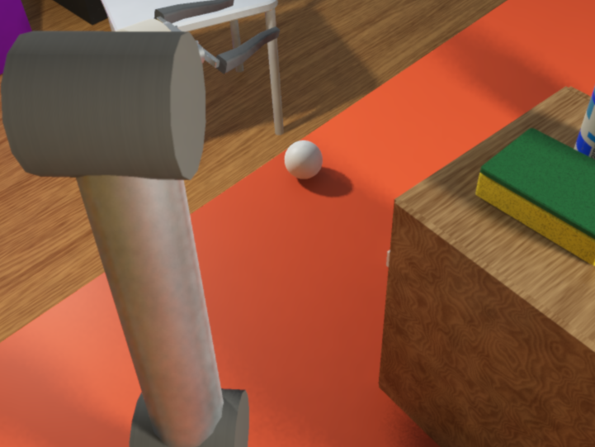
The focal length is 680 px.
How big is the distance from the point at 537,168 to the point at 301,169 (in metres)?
0.486

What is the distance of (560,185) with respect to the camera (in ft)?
1.720

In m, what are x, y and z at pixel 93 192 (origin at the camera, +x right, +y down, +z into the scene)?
(-0.112, -0.017, 0.374)

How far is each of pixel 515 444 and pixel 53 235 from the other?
61.28 inches

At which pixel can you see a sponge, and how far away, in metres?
(559, 194), 0.518 metres

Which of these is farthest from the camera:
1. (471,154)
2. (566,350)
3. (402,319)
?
(402,319)

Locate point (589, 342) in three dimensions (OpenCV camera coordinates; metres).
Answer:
(0.199, 0.081, 0.464)

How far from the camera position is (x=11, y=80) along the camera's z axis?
0.334 metres

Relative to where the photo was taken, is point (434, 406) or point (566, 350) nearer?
point (566, 350)

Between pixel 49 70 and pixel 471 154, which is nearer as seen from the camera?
pixel 49 70

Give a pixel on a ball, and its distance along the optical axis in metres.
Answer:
[303,159], 0.982 metres

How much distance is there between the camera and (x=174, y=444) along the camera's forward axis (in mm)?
538

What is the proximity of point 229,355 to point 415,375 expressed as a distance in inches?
9.34

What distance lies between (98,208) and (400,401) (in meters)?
0.479

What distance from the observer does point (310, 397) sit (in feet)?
2.544

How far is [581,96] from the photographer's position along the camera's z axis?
65.0 cm

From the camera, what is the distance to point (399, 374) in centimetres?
72.1

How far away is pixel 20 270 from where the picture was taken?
1.803m

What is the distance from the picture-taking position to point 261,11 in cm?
180.8
